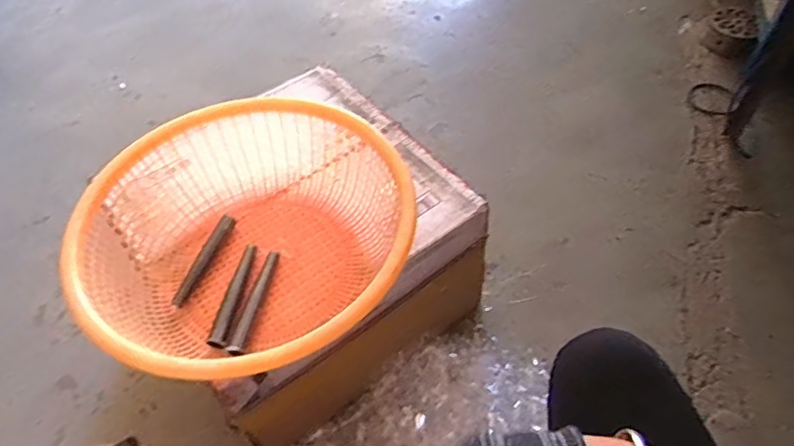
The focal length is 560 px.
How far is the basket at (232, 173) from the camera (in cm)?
72.9
